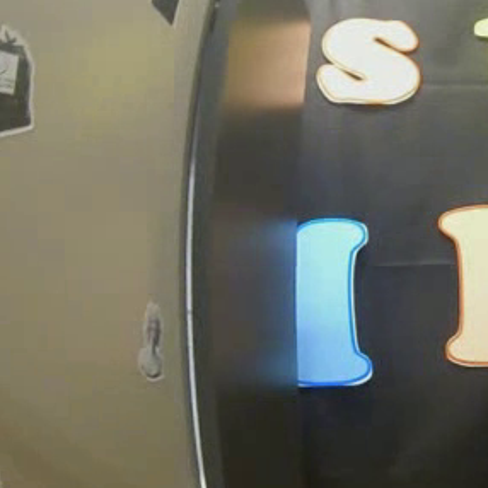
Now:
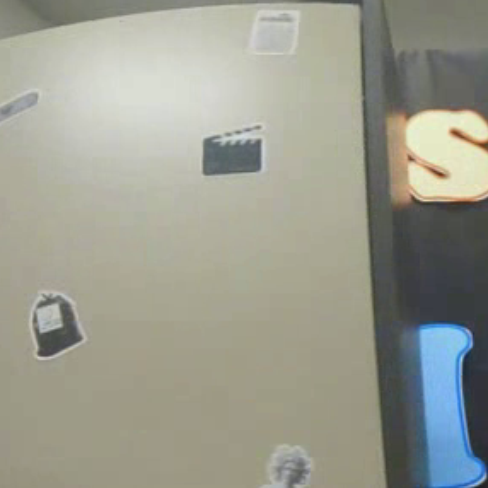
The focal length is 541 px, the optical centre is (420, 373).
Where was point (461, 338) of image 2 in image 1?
[357, 234]
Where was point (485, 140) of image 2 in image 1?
[408, 49]
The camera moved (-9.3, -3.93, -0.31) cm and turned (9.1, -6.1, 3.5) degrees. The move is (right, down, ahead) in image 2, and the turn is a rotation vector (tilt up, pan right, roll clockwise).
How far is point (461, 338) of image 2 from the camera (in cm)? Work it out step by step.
In image 1: (357, 234)
Lens distortion: too large to triangulate
Estimated depth ~ 87.4 cm
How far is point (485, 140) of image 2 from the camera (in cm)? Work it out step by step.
In image 1: (408, 49)
Lens distortion: too large to triangulate
Estimated depth ~ 96.6 cm
